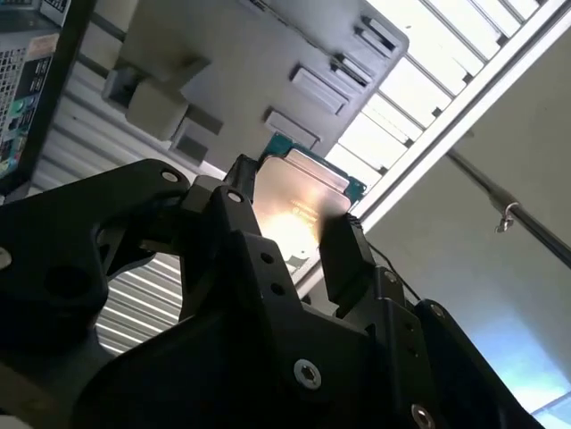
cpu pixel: (x=301, y=207)
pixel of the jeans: Not found
